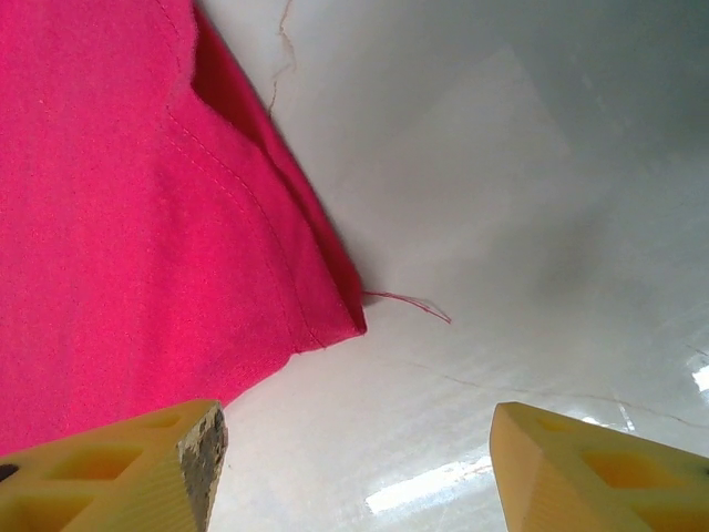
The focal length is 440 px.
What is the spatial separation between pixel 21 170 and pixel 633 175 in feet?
0.799

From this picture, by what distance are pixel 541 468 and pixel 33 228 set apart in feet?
0.758

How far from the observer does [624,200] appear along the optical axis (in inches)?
4.25

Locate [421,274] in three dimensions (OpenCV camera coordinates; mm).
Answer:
(21, 2, 132)

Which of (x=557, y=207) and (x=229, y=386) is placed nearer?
(x=557, y=207)

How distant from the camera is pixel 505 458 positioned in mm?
86

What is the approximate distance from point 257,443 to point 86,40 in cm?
17.4

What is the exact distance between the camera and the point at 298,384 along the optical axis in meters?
0.156

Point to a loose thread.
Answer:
[410,302]

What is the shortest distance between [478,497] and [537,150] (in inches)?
4.16

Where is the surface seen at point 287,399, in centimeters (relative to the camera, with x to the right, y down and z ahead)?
(-2.4, 4.9, 16.0)

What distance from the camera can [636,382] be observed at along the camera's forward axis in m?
0.113

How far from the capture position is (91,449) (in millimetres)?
71

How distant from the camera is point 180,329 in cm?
17.4

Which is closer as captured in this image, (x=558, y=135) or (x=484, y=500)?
(x=558, y=135)

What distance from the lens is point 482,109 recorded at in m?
0.118

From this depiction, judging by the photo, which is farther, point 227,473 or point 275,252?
point 227,473

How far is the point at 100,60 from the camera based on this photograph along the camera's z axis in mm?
171
